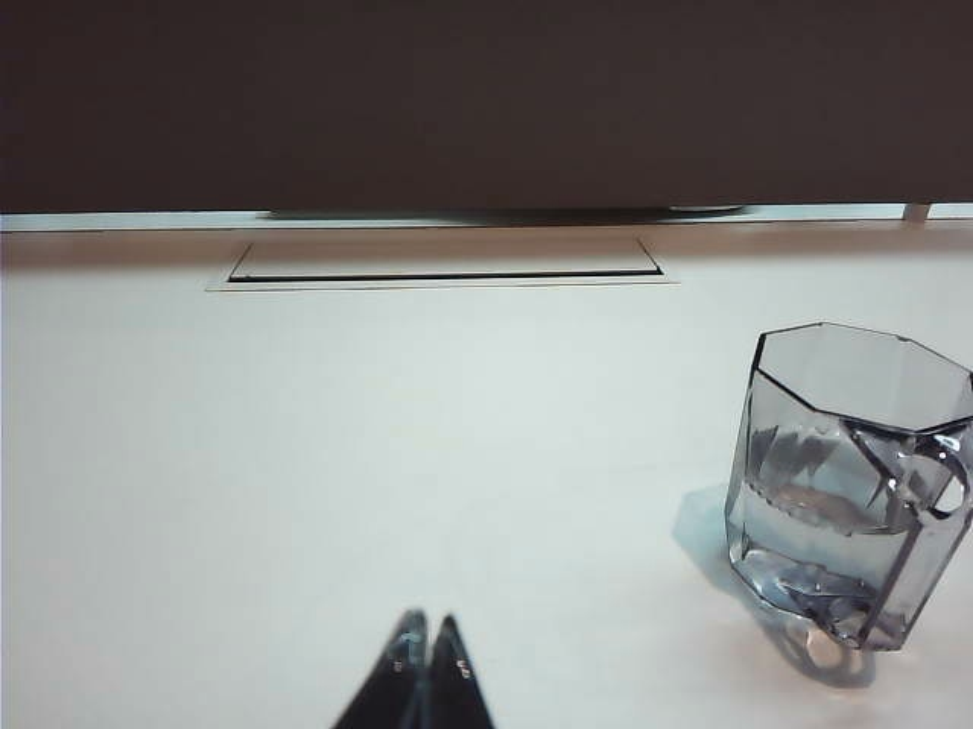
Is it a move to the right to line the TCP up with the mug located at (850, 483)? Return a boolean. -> True
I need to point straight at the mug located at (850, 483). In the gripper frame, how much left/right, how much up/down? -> 12.6 cm to the right and 6.8 cm down.
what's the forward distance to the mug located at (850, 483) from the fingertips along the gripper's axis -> 12.1 cm.
